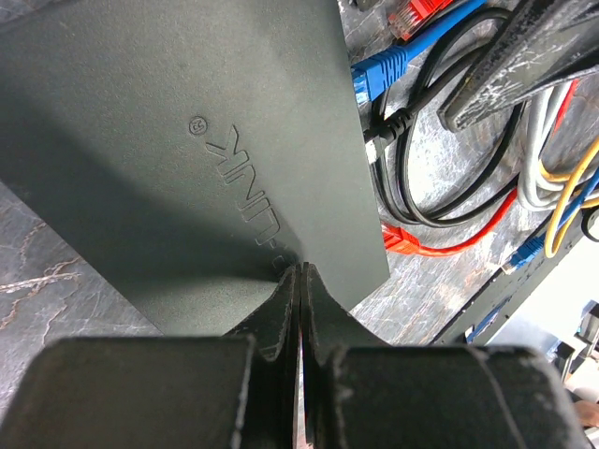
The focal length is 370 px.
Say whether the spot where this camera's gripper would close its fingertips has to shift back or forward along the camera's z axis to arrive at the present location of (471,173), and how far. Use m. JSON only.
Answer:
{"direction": "forward", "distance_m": 0.095}

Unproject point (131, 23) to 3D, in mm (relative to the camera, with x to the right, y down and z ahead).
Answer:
(-39, -46, 82)

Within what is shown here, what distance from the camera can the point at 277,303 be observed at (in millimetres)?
102

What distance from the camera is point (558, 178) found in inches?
11.69

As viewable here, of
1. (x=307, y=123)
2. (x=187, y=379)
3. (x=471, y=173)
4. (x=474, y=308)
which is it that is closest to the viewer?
(x=187, y=379)

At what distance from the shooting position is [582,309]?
0.687 m

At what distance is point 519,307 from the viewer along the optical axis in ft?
1.457

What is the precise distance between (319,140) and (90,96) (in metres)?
0.070

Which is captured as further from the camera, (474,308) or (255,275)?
(474,308)

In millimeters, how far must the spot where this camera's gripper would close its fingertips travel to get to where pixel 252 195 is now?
43

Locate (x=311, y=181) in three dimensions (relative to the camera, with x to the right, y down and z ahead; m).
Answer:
(0.002, -0.016, 0.133)

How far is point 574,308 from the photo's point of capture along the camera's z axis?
635 mm

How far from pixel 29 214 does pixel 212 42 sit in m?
0.077

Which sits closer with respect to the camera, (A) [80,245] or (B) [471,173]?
(A) [80,245]

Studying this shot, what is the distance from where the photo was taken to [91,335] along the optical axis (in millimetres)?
142

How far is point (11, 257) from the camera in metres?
0.114

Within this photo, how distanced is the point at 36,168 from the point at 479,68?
112 mm

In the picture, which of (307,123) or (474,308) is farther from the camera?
(474,308)

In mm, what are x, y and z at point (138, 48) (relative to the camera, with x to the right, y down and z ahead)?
(-39, -41, 85)

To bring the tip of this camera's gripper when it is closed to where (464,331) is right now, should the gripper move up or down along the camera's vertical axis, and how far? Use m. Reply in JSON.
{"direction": "down", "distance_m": 0.092}

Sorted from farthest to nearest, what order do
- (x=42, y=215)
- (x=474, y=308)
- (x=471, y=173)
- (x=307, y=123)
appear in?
(x=474, y=308), (x=471, y=173), (x=307, y=123), (x=42, y=215)

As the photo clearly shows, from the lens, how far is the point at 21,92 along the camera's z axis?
77 mm

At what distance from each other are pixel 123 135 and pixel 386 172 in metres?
0.127

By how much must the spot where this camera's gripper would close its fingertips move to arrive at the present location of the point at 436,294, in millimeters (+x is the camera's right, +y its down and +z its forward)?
(111, 38, 154)

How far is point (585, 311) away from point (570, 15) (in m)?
0.834

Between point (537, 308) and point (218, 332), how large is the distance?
1.651ft

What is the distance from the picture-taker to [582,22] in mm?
88
